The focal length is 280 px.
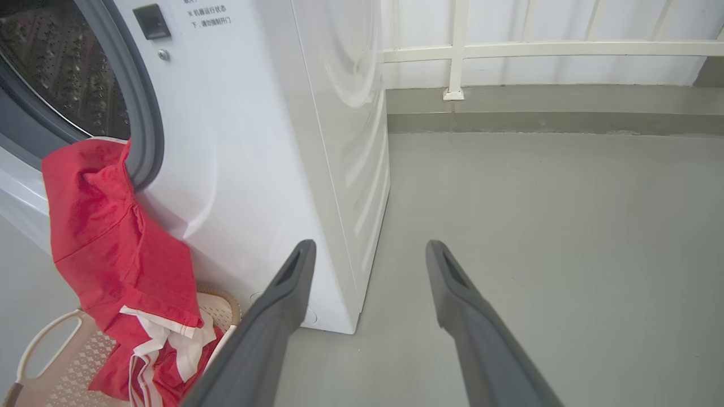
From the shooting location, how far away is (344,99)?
1.031ft

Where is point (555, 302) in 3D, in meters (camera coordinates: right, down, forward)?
(0.307, 0.158, 0.432)

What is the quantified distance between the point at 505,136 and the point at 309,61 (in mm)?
812

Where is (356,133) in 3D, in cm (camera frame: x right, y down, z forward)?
(-0.8, -9.3, 36.8)

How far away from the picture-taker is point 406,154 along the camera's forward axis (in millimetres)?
854

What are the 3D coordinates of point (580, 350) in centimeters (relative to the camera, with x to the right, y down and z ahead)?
(30.3, 20.4, 37.1)

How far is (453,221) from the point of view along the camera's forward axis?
23.93 inches

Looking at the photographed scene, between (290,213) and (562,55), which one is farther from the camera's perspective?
(562,55)

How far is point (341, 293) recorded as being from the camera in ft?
1.116

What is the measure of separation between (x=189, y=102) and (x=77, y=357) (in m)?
0.438

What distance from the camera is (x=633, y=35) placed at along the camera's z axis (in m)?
0.765

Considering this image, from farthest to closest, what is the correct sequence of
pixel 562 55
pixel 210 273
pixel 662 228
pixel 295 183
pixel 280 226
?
1. pixel 562 55
2. pixel 662 228
3. pixel 210 273
4. pixel 280 226
5. pixel 295 183

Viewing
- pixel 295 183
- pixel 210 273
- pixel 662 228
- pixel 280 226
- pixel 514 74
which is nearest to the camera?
pixel 295 183

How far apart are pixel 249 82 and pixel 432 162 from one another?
676mm

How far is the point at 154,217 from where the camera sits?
34.1cm

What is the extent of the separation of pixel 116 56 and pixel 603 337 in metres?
0.643

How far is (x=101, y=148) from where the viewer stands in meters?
0.345

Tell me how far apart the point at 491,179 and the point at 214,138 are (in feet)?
2.169

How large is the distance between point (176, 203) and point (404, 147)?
0.698 meters

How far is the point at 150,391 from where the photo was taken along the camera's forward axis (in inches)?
14.13

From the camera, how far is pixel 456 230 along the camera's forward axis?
0.587 metres

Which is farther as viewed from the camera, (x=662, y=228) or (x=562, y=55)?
(x=562, y=55)

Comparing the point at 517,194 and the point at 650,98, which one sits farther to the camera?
the point at 650,98
